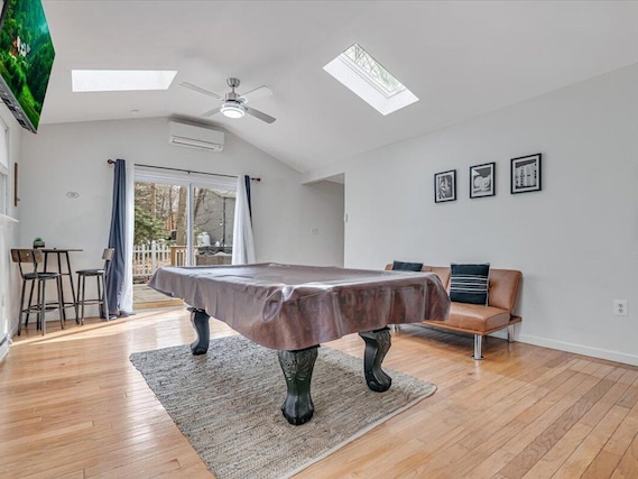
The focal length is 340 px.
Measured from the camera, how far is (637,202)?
2.68 meters

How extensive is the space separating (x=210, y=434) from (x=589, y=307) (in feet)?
10.7

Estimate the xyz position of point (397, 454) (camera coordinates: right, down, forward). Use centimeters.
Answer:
(37, 101, 157)

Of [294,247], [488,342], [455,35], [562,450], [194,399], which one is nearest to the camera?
[562,450]

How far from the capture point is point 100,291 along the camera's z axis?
4.81 meters

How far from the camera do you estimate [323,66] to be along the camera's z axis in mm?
3793

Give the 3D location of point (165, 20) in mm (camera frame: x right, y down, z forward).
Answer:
(-1228, -1757, 2745)

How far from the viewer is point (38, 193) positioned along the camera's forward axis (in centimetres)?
453

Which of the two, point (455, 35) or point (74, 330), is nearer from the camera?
point (455, 35)

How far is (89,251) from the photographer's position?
4861 mm

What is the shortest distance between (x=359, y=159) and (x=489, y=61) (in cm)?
260

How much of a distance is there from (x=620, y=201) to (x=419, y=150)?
7.44ft

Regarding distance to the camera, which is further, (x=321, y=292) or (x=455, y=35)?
(x=455, y=35)

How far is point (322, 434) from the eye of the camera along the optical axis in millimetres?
1735

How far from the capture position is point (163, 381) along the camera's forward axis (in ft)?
8.04

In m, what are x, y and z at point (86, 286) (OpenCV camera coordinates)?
(-3.23, 0.66, 4.82)

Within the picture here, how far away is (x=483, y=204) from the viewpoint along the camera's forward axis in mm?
3770

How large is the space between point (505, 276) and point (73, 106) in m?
5.33

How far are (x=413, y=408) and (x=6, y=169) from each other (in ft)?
14.9

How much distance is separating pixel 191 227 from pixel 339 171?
8.87ft

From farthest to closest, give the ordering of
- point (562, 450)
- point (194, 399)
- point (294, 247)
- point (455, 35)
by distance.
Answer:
point (294, 247) > point (455, 35) > point (194, 399) > point (562, 450)

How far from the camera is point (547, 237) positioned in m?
3.22
